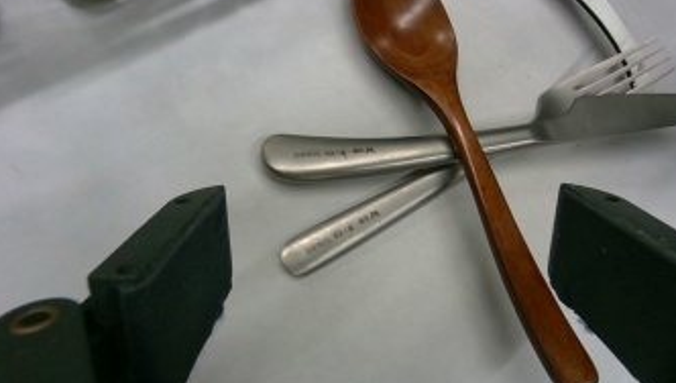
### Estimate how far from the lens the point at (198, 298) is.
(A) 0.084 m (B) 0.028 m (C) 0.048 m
A

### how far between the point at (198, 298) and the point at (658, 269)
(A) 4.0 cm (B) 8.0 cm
B

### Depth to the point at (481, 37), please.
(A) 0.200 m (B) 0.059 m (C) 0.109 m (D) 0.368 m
A

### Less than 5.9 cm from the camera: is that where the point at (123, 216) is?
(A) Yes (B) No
B

